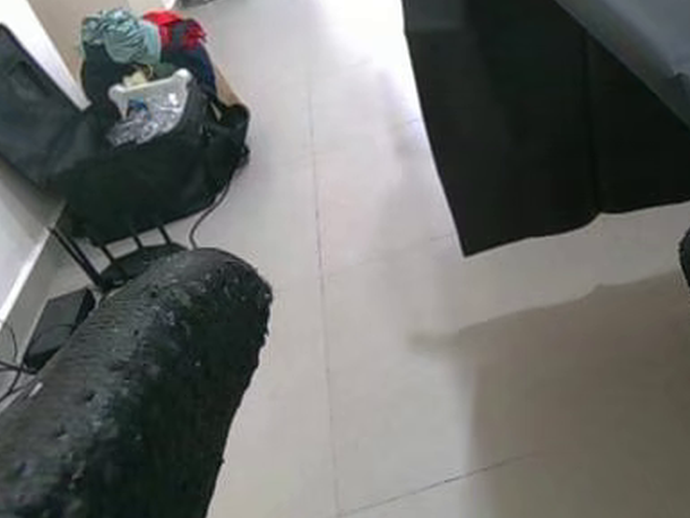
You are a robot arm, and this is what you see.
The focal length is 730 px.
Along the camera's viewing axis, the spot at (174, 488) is 8 cm out.
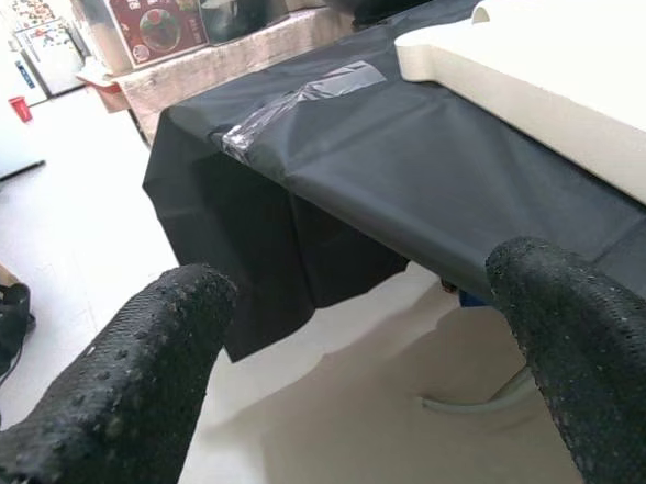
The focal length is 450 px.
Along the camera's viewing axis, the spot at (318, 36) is 113 cm out.
